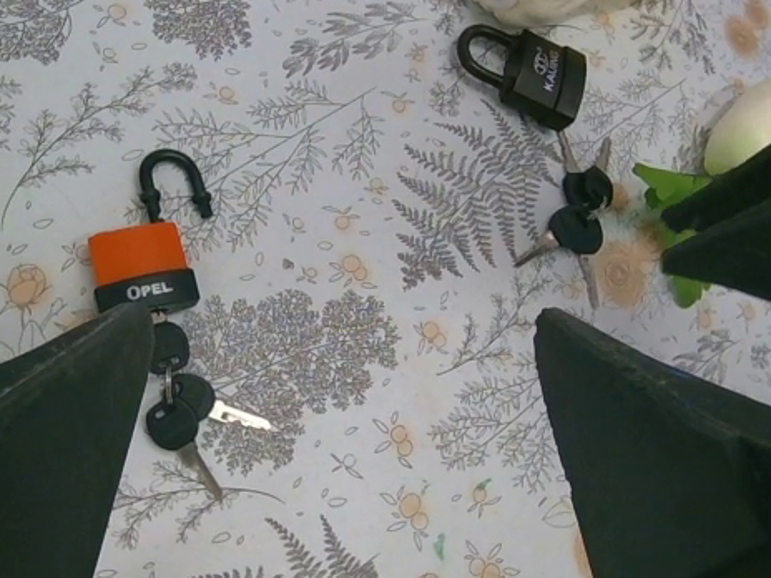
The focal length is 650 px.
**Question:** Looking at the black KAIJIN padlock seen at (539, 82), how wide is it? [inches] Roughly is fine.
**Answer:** Approx. 2 in.

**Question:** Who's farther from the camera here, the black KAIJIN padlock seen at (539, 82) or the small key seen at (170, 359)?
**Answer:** The black KAIJIN padlock.

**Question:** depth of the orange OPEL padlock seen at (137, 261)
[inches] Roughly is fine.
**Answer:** Approx. 12 in.

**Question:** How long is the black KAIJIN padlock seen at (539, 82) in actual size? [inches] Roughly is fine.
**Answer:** Approx. 3 in.

